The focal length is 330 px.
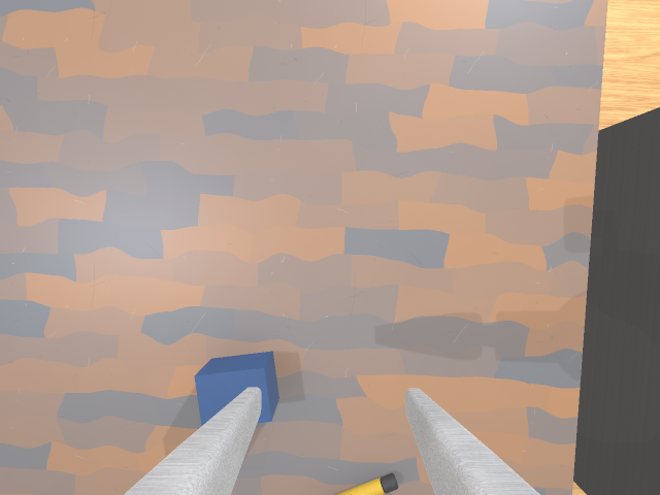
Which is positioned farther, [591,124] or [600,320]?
[600,320]

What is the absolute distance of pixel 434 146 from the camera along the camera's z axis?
234 millimetres

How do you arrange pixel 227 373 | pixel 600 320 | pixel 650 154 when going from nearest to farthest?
pixel 227 373 → pixel 650 154 → pixel 600 320

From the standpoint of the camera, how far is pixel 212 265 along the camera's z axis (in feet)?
0.79

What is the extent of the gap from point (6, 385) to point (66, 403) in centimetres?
4.6

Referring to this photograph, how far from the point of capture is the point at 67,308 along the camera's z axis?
0.24m

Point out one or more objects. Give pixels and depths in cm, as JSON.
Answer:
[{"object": "block", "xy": [234, 380], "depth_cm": 21.3}]

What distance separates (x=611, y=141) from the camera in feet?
1.81

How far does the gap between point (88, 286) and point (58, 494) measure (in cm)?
16.0

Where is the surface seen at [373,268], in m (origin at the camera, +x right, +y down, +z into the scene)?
(0.031, 0.015, 0.238)

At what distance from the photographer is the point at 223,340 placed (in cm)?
24.3

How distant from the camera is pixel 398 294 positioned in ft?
0.78

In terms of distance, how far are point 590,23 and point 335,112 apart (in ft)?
0.60

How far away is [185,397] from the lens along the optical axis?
24.5cm

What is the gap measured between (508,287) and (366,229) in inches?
4.29

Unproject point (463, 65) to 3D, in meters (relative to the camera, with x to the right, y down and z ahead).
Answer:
(0.092, -0.126, 0.231)

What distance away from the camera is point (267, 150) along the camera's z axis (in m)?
0.24
